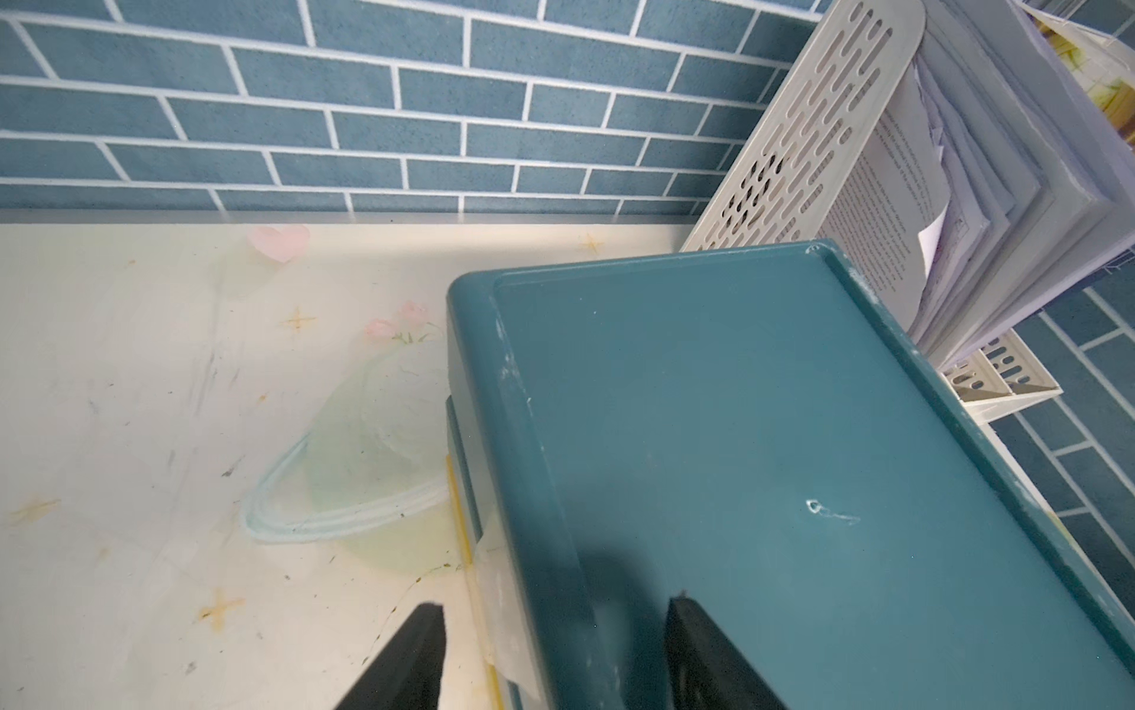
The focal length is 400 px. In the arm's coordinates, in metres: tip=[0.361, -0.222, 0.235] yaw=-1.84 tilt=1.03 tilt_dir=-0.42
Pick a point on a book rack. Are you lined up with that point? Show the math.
Book rack: pixel (798, 135)
Where the gripper would land if lowered vertically: (556, 601)
Error right in the picture: about 0.221 m
Error up in the picture: about 0.332 m
Picture right, in the arm's axes = (cos(yaw), sin(yaw)) = (cos(-1.84), sin(-1.84)) = (-0.266, -0.964)
Picture up, in the arm's axes = (-sin(yaw), cos(yaw)) = (0.964, -0.266)
Move = error right * picture right + error up * picture up = 0.221 * (-0.266, -0.964) + 0.332 * (0.964, -0.266) = (0.261, -0.301) m
Target = tip + move = (0.361, -0.222) + (0.261, -0.301) = (0.622, -0.523) m
Length of the move = sqrt(0.261^2 + (-0.301)^2) = 0.398 m
Lined up (within 0.02 m)? 0.398 >= 0.02, so no
